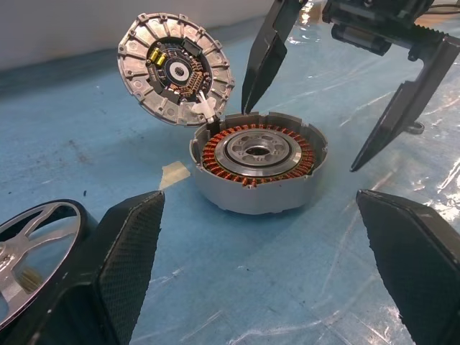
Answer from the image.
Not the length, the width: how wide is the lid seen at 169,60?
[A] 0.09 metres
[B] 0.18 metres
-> [A] 0.09 metres
